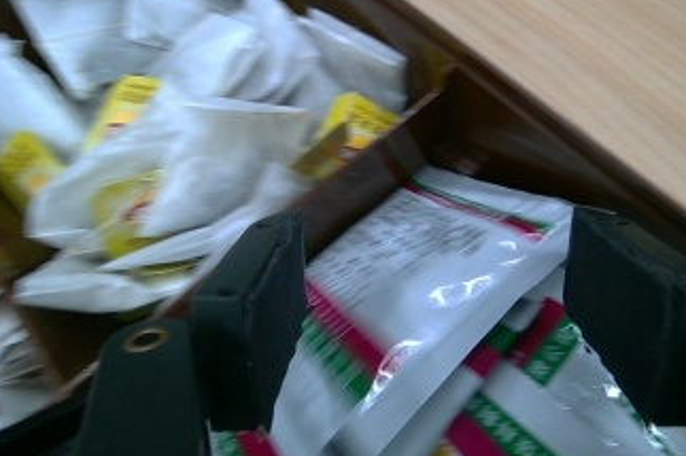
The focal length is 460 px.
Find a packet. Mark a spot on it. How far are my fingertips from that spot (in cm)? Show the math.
Where the fingertips would meet: pixel (432, 234), depth: about 11.2 cm
Packet: pixel (417, 281), depth: about 11.5 cm
Ahead = object depth - fingertip depth = 11.5 - 11.2 = 0.3 cm
Right of the fingertips: about -0.4 cm
Down from the fingertips: about 1.2 cm
Straight-line distance = sqrt(ahead^2 + right^2 + down^2) = sqrt(0.3^2 + (-0.4)^2 + 1.2^2) = 1.3 cm
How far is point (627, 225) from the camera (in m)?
0.085
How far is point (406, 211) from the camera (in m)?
0.134
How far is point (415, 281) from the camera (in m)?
0.115
